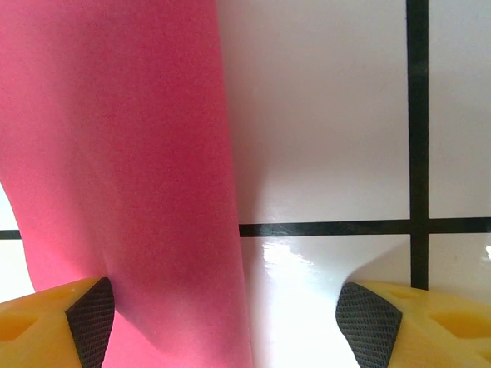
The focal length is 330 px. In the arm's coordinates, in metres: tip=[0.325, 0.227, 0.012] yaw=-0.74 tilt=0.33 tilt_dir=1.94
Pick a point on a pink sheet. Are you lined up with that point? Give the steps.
Pink sheet: pixel (92, 64)
Spot straight below the gripper: (231, 293)
Error right in the picture: about -0.033 m
Error up in the picture: about 0.062 m
Picture right, in the arm's axes = (cos(yaw), sin(yaw)) = (cos(-0.74), sin(-0.74)) = (0.738, -0.674)
Picture up, in the arm's axes = (-sin(yaw), cos(yaw)) = (0.674, 0.738)
Move = error right * picture right + error up * picture up = -0.033 * (0.738, -0.674) + 0.062 * (0.674, 0.738) = (0.017, 0.068) m
New position = tip + move = (0.325, 0.227) + (0.017, 0.068) = (0.342, 0.295) m
Distance to move = sqrt(0.017^2 + 0.068^2) = 0.070 m
Lined up (within 0.02 m)? 0.070 >= 0.02, so no
